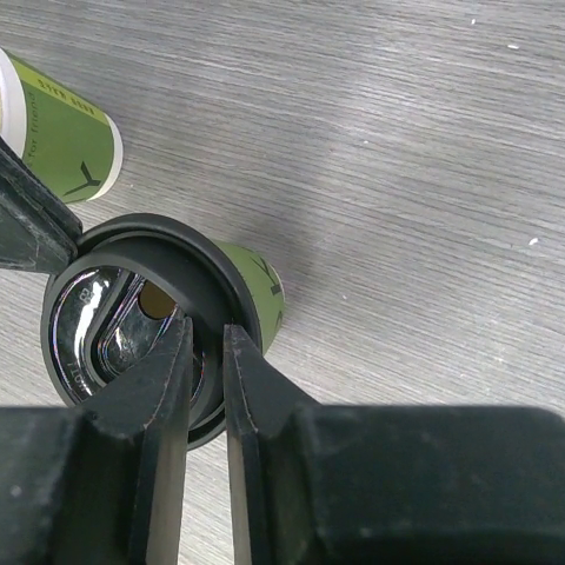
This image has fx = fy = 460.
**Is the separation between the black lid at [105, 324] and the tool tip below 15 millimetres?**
no

